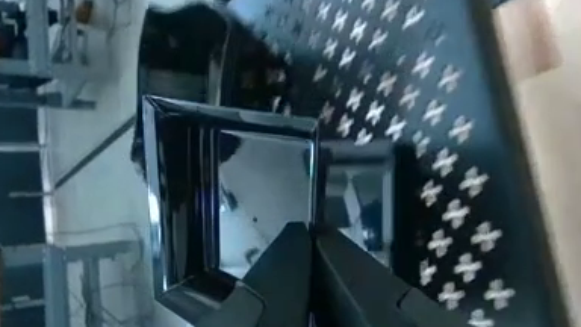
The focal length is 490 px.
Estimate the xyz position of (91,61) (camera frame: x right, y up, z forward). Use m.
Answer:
(-1.335, 0.684, 3.227)

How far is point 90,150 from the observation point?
3510 millimetres

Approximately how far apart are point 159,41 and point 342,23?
0.099m

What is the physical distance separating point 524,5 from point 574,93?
0.185ft

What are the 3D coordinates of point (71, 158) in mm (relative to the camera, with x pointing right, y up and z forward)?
(-1759, 42, 3862)

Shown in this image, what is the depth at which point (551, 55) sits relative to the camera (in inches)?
10.16

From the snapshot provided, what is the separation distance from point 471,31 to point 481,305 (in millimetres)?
79

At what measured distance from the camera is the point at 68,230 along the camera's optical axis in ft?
12.843

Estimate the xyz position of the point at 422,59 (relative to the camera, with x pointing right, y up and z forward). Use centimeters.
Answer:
(4.2, 3.3, 15.8)

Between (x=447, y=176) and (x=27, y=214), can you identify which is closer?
(x=447, y=176)

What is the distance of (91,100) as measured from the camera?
3460 millimetres

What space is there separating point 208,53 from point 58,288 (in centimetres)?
263.6

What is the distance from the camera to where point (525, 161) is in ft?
0.450

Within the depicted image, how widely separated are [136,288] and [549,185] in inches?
107.81

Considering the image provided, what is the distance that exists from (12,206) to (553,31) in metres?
4.171

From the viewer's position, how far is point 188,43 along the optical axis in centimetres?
24.0

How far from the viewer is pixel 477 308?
0.464 feet

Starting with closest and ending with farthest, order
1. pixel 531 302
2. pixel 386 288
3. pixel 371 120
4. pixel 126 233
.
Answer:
pixel 386 288
pixel 531 302
pixel 371 120
pixel 126 233

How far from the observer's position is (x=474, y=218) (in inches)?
5.60

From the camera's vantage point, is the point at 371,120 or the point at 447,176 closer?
the point at 447,176

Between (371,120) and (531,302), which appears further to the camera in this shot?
(371,120)

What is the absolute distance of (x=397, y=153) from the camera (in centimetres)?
16.2

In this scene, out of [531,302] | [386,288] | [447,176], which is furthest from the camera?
[447,176]
